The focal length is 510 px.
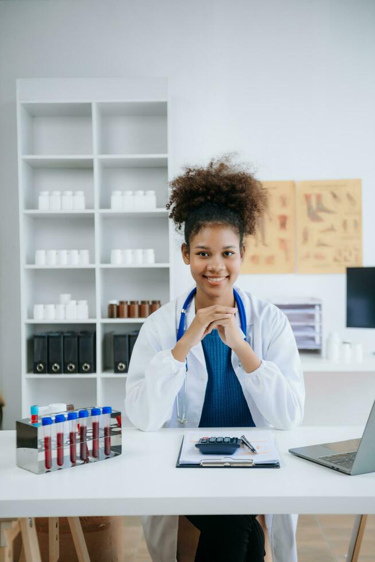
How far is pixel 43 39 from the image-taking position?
3.41m

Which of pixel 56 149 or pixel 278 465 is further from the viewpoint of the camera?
pixel 56 149

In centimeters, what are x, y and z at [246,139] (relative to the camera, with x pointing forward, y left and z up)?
(339, -39, 93)

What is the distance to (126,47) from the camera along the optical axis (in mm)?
3404

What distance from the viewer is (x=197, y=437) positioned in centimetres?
133

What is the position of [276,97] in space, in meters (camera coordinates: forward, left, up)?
(3.39, -0.58, 1.21)

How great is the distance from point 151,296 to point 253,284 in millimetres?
681

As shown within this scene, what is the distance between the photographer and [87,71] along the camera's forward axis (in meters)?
3.41

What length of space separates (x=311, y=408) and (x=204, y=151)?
185 cm

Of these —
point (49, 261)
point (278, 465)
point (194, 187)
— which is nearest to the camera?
point (278, 465)

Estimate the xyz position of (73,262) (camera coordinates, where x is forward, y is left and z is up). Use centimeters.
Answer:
(319, 71, 11)

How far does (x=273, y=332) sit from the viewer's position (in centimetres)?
167

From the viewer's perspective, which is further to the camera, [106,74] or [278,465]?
[106,74]

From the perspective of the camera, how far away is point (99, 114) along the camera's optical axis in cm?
327

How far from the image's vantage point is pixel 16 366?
3.41 m

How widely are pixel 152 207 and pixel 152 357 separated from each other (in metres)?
1.74

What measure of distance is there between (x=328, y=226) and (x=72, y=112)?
1825mm

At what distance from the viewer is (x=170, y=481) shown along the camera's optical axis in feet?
3.40

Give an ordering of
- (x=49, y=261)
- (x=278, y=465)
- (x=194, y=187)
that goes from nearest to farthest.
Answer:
1. (x=278, y=465)
2. (x=194, y=187)
3. (x=49, y=261)

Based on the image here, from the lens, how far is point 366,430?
41.8 inches

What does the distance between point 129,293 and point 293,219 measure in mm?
1196

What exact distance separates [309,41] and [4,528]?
3.35 meters
